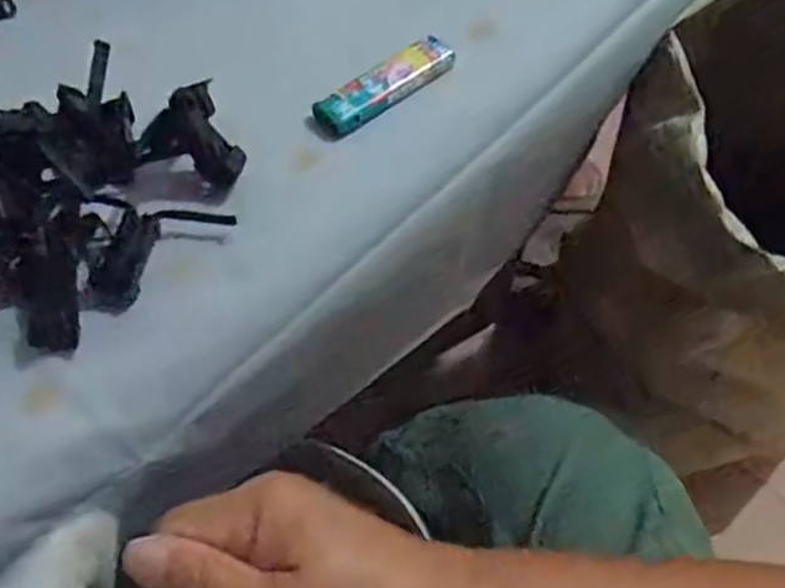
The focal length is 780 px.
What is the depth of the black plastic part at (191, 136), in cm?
36.8
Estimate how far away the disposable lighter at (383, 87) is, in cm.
40.4
